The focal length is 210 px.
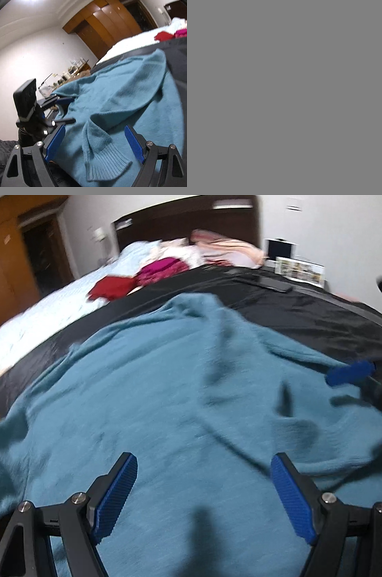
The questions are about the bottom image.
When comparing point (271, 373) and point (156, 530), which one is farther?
point (271, 373)

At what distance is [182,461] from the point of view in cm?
18.7

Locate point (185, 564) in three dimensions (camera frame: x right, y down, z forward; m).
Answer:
(-0.007, 0.139, 0.119)

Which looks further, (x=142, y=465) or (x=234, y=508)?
(x=142, y=465)

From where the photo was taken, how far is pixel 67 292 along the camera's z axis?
1407 mm

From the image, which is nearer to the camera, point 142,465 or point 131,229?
point 142,465

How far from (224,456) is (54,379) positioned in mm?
311

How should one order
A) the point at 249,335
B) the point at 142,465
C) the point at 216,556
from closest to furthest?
the point at 216,556 < the point at 142,465 < the point at 249,335

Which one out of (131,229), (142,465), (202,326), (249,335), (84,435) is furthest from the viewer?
(131,229)

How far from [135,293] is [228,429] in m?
0.53

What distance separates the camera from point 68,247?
2755 mm

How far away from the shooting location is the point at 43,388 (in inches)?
11.61

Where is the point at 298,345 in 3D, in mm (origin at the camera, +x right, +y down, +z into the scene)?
(152, -60, 264)

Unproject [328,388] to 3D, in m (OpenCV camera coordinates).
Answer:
(0.173, 0.001, 0.221)

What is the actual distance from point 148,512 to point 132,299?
52.2 cm

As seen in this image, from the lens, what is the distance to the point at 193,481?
0.565 feet

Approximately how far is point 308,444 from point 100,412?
24.1 centimetres

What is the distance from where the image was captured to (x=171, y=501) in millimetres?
161

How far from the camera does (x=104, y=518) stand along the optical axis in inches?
2.69

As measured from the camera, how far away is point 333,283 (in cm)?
106.6

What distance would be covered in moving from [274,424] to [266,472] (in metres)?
0.05

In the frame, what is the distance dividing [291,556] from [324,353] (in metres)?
0.29

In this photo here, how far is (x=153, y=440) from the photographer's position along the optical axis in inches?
8.19
